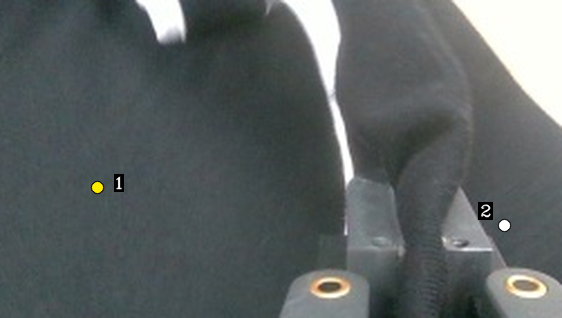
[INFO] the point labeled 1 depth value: 180 mm
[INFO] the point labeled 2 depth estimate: 155 mm
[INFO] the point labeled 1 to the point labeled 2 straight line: 141 mm
